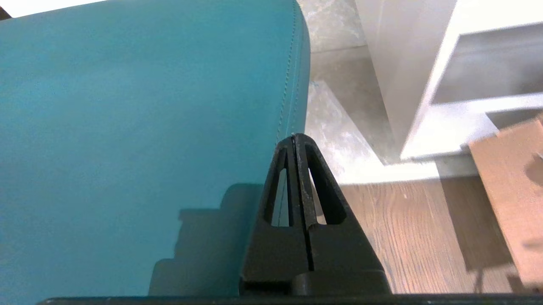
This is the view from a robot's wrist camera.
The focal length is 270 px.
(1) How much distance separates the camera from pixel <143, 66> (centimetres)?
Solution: The camera is 22.4 cm from pixel <143, 66>.
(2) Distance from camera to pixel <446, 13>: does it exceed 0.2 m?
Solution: Yes
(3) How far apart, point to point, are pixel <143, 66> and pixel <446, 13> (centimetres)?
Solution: Best guess: 43.5 cm.
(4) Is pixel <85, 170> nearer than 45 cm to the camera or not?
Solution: Yes
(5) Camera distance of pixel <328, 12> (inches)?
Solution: 48.2 in or so.
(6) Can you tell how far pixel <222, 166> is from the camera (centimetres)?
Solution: 17.1 cm.
